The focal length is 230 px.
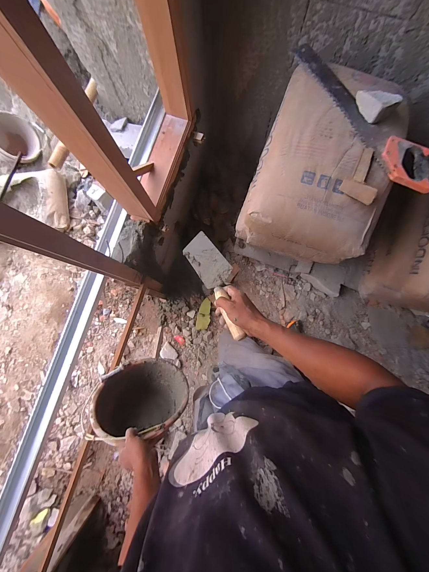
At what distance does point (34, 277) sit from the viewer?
1.512 meters

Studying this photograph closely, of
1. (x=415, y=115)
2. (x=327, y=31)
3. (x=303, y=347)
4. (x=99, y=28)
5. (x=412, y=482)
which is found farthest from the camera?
(x=99, y=28)

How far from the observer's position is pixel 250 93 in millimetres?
1027

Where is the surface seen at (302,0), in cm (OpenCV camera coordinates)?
(25.8, -83.0, 67.4)

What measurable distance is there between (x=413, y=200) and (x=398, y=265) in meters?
0.277

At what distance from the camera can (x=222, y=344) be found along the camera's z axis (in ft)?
2.640

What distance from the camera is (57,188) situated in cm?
147.3

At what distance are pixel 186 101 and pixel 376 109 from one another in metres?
0.604

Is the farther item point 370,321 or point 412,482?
point 370,321

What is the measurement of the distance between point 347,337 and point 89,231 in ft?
5.673

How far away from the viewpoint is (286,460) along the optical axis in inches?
8.73

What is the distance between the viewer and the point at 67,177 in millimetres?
1554

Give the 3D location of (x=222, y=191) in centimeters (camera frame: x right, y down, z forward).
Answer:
(4.8, -57.1, 141.5)

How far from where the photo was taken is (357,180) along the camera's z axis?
61.9 cm

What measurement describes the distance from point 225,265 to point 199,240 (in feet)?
0.328

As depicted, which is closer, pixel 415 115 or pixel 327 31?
pixel 327 31

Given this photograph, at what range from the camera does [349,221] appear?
2.146 feet

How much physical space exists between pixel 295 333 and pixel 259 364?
0.212 m

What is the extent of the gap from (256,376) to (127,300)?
105.2 cm

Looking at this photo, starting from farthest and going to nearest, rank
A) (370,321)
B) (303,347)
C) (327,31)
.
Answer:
(370,321), (327,31), (303,347)

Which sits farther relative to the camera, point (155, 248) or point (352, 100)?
point (155, 248)

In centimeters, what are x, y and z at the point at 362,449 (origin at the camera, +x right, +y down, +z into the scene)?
(12.5, 13.7, 19.3)

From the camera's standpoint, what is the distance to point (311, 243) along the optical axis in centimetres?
71.9
